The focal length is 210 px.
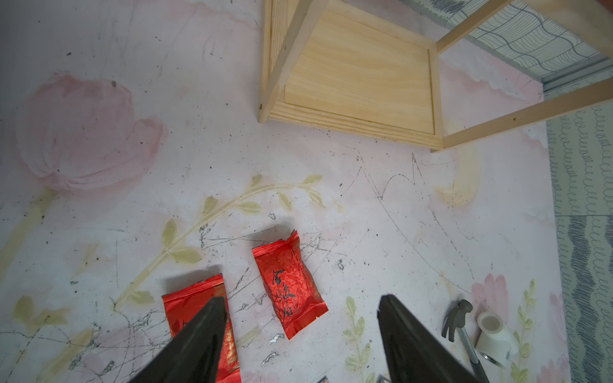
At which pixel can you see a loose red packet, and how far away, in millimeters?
[192, 304], 208 millimeters

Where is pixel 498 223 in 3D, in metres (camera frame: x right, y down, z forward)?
(0.385, 0.068, 0.421)

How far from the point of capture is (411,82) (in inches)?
13.57

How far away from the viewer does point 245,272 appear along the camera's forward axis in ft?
0.794

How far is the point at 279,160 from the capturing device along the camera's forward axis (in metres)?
0.271

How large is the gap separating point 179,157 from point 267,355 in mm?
226

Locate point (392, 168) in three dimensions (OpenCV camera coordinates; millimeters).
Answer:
(141, -27, 337)

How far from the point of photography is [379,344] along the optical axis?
29.2 cm

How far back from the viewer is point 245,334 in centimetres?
23.5

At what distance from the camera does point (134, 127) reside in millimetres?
218

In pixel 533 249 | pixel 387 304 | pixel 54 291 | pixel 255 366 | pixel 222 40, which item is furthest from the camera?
pixel 533 249

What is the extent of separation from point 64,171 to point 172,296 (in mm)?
145

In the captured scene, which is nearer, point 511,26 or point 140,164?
point 140,164

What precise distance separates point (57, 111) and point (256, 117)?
18.3 cm

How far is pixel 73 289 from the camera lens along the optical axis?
0.617ft

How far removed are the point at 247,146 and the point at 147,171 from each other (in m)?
0.104

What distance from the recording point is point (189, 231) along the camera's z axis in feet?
0.742

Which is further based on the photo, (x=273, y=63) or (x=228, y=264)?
(x=273, y=63)
